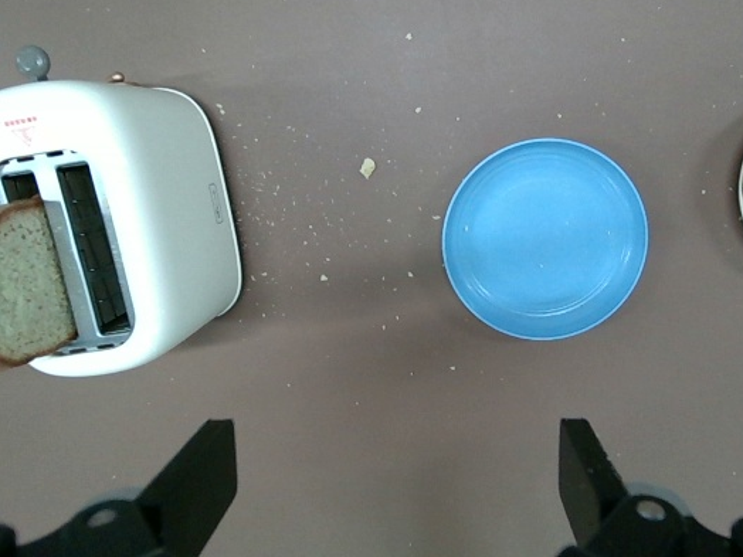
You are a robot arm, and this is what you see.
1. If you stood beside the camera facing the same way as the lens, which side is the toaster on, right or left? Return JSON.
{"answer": "left"}
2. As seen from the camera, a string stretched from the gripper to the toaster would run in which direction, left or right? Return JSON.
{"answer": "left"}
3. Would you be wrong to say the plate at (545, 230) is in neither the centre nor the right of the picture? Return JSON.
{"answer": "yes"}
